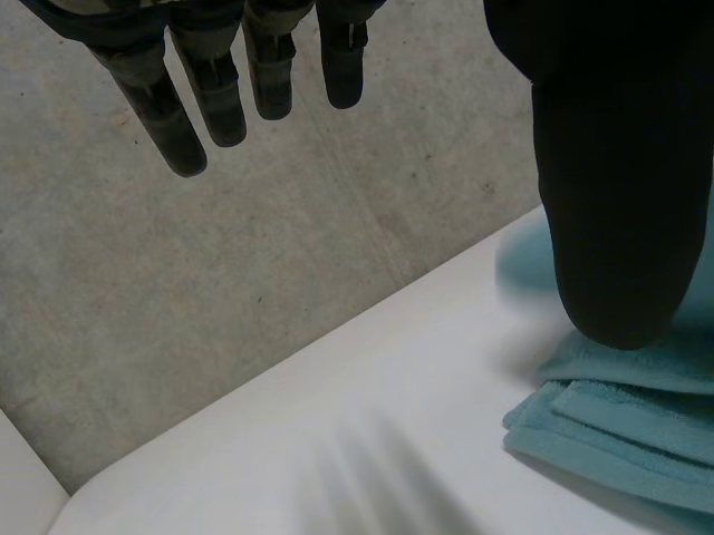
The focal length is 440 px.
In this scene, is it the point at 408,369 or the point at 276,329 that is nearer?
the point at 408,369

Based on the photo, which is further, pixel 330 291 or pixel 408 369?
pixel 330 291

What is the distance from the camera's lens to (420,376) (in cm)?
45.1

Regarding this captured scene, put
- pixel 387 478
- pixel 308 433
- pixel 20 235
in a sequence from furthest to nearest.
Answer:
pixel 20 235, pixel 308 433, pixel 387 478

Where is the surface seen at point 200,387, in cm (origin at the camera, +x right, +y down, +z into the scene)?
(-23.3, 17.2, 64.6)

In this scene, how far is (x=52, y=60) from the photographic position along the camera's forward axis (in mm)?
559

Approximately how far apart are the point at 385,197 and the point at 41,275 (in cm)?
49.5

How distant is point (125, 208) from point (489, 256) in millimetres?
526

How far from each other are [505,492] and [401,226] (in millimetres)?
481

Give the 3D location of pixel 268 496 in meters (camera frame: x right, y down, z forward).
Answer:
(-0.080, 0.200, 0.386)

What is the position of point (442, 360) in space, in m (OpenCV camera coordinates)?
(0.088, 0.094, 0.458)

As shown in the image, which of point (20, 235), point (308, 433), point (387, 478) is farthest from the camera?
point (20, 235)

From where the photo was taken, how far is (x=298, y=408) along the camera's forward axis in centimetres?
51.2

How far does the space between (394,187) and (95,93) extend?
1.434ft

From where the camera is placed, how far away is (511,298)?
0.512m

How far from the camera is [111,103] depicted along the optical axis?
58.0 centimetres

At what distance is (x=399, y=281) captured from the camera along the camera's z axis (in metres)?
0.716

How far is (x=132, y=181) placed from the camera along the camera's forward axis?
1.955 ft

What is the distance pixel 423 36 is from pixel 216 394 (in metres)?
0.641

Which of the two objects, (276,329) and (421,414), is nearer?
(421,414)

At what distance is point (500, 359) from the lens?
0.412m

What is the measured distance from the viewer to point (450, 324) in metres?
0.523
